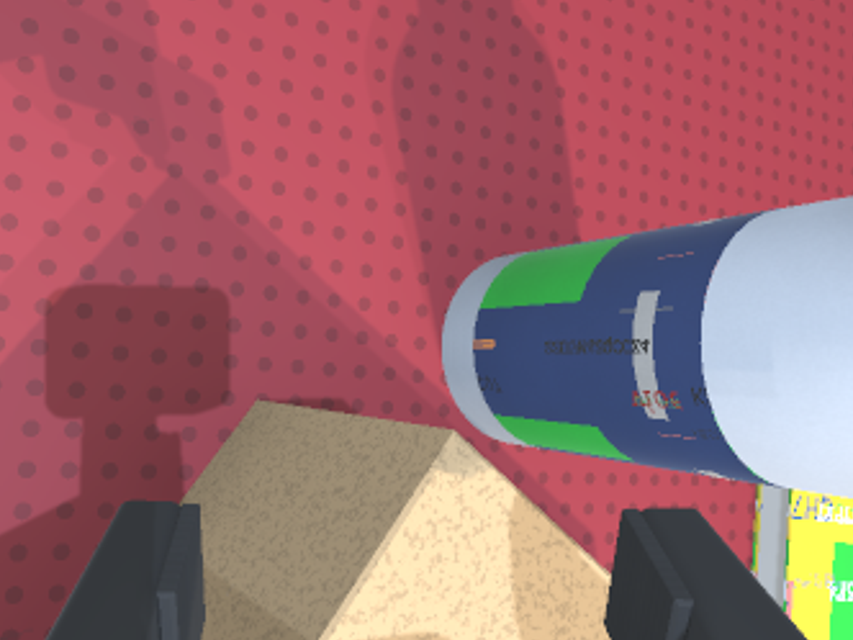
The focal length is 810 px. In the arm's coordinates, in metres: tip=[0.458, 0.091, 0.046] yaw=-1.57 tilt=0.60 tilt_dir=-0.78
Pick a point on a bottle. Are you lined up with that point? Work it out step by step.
Bottle: pixel (805, 348)
Where the gripper would land if it went straight down: (185, 462)
Error right in the image ≈ 0.075 m
Error up in the image ≈ 0.028 m
Image right, in the arm's axes = (cos(yaw), sin(yaw)) = (cos(-1.57), sin(-1.57)) = (0.001, -1.000)
Image up, in the arm's axes = (-sin(yaw), cos(yaw)) = (1.000, 0.001)
Move = error right × image right + error up × image up = 0.075 × (0.001, -1.000) + 0.028 × (1.000, 0.001) = (0.028, -0.075) m
New position = tip + move = (0.458, 0.091) + (0.028, -0.075) = (0.486, 0.016) m
Distance to move = √(0.028² + (-0.075)²) = 0.080 m
Lined up (within 0.02 m)? 0.080 ≥ 0.02, so no
